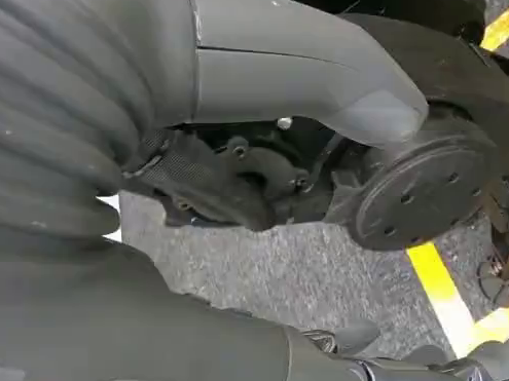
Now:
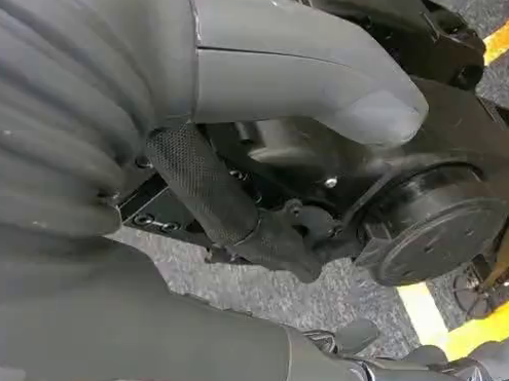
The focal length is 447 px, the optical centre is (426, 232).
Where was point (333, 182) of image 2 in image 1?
[287, 122]
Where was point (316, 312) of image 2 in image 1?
[341, 309]
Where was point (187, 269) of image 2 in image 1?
[218, 272]
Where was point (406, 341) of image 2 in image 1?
[431, 335]
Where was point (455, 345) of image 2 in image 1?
[481, 336]
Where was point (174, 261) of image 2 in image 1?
[205, 265]
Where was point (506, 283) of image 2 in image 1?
out of view
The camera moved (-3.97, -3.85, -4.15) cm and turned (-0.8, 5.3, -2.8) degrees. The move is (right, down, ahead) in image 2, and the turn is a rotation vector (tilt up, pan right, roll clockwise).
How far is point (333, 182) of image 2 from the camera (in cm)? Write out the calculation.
In image 1: (287, 122)
Lens distortion: small
Without the rotation = (287, 122) rotated by (0.8, -5.3, 2.8) degrees = (246, 104)
Disparity in x = 246 - 333 = -87 px
Pixels from centre = 246 - 426 = -180 px
Depth = (focal length * move right - pixels from centre * move ahead) / disparity = (447 * (-3.97) - (-180) * (-4.15)) / (-87) = (-1774.59 - 747) / (-87) = -2521.59 / (-87) = 29.0 cm
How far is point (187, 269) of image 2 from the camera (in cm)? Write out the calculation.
In image 1: (218, 272)
Lens distortion: small
Without the rotation = (218, 272) rotated by (0.8, -5.3, 2.8) degrees = (164, 256)
Disparity in x = 164 - 187 = -23 px
Pixels from centre = 164 - 426 = -262 px
Depth = (focal length * move right - pixels from centre * move ahead) / disparity = (447 * (-3.97) - (-262) * (-4.15)) / (-23) = (-1774.59 - 1087.3) / (-23) = -2861.89 / (-23) = 124.4 cm
